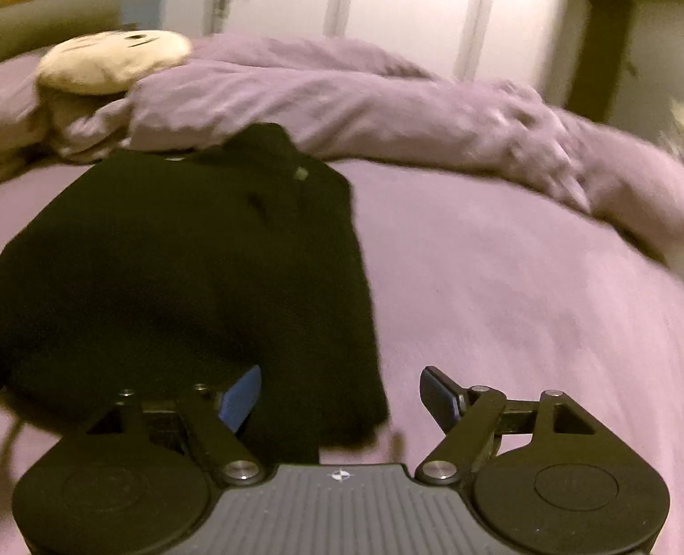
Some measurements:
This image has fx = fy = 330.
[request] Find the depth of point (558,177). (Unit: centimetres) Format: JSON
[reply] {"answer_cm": 48}
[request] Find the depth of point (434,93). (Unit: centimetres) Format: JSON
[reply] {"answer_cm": 46}
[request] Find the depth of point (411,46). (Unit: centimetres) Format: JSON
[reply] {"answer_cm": 158}
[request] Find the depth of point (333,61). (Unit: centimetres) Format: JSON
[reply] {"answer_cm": 65}
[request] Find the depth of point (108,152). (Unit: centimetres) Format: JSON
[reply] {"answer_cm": 44}
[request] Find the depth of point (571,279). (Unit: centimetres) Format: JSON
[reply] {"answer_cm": 31}
